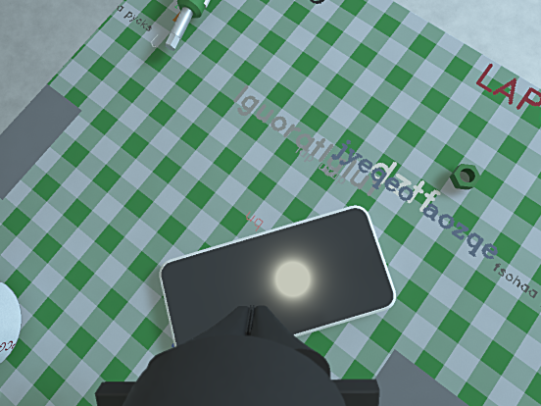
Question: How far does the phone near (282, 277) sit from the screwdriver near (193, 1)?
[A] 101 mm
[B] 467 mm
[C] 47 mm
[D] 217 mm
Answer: D

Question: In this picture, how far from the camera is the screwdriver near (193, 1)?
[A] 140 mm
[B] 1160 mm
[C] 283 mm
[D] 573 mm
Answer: C

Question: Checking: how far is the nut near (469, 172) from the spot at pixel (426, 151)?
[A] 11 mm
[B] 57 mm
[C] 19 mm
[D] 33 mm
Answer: D

